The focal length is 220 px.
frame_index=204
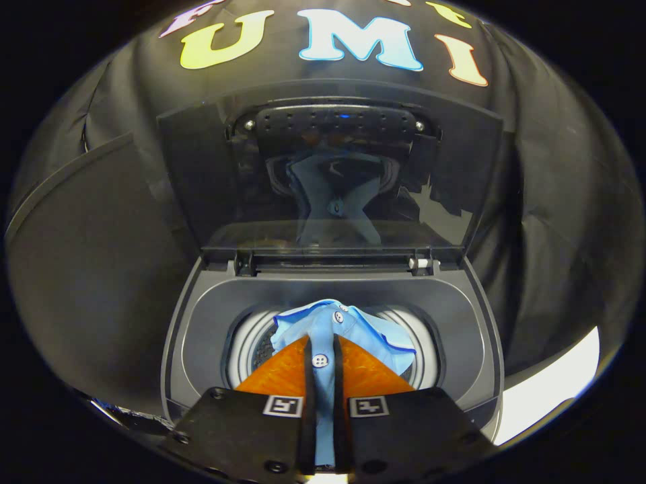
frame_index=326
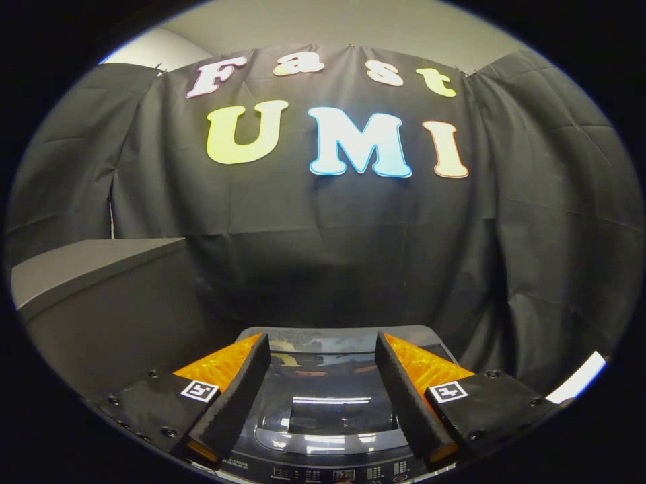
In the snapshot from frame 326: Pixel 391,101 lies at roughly 65.8 centimetres from the camera.
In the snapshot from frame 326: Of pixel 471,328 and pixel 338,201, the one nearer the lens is pixel 338,201.
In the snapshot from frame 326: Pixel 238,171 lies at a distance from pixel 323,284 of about 51.9 centimetres.
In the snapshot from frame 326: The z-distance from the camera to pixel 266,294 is 70.4 centimetres.
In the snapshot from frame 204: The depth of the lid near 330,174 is 20.3 centimetres.
